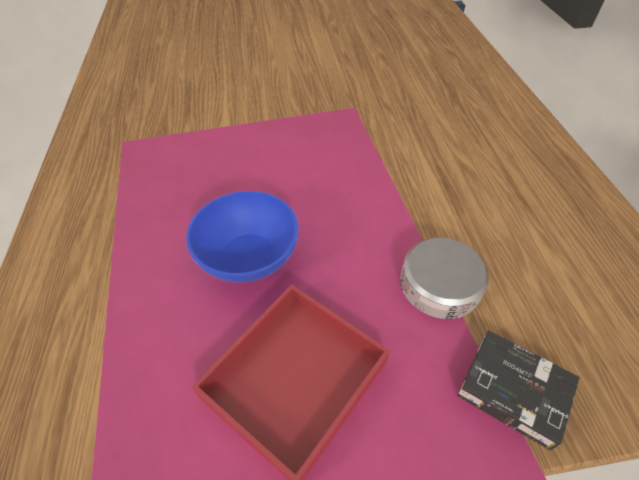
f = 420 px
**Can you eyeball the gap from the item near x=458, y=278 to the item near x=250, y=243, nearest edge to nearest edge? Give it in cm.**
About 11 cm

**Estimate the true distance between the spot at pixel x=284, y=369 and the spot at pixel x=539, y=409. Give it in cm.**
About 22 cm

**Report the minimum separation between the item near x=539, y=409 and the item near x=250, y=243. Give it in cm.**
About 20 cm

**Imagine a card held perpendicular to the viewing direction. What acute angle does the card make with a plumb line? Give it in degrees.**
About 51 degrees

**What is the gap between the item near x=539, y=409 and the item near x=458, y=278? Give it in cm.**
About 3 cm

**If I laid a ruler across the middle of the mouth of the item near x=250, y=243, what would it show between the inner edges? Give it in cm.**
About 11 cm

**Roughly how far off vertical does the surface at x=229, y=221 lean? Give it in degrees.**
About 42 degrees

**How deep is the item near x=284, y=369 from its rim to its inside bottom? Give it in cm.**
About 2 cm

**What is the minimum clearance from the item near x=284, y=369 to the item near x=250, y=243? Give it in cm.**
About 2 cm

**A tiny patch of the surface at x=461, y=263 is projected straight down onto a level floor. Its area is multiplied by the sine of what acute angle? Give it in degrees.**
About 90 degrees

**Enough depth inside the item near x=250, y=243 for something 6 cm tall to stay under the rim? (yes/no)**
No

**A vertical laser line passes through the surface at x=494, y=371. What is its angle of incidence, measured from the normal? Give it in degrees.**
About 0 degrees

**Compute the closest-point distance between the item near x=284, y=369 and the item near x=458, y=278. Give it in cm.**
About 6 cm

